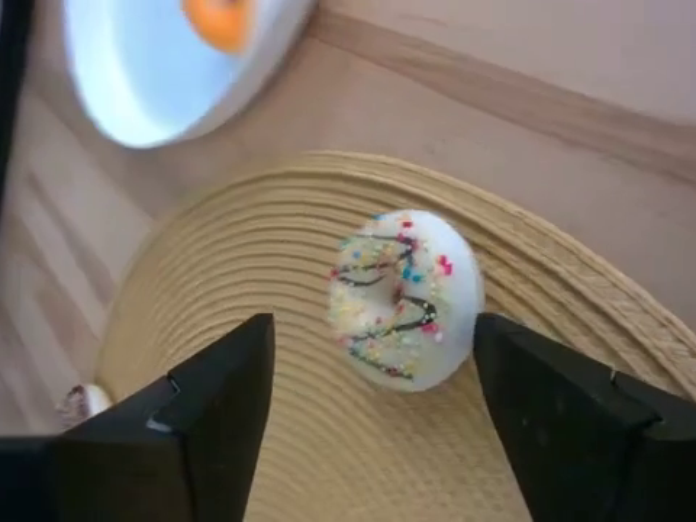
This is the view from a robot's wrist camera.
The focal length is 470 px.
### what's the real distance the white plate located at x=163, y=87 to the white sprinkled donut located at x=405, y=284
About 7.1in

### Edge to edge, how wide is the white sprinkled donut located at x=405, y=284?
About 1.6in

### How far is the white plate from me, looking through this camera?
About 9.3in

